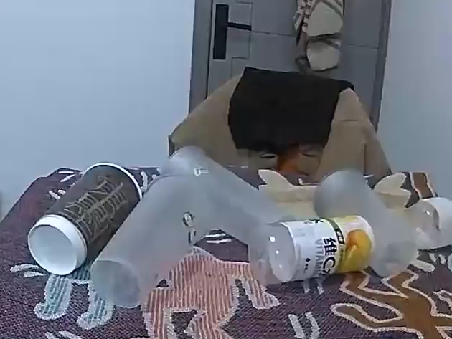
Prompt: If the frosted cup at (x=169, y=218) and the dark paper cup at (x=82, y=221) exchange spots in this image, where does the frosted cup at (x=169, y=218) sit relative to the dark paper cup at (x=82, y=221), right or left?
Response: left

Prompt: Suppose the dark paper cup at (x=82, y=221) stays put and the frosted cup at (x=169, y=218) is blown toward it. Would the frosted cup at (x=169, y=218) drift to the right in the photo?
Response: no

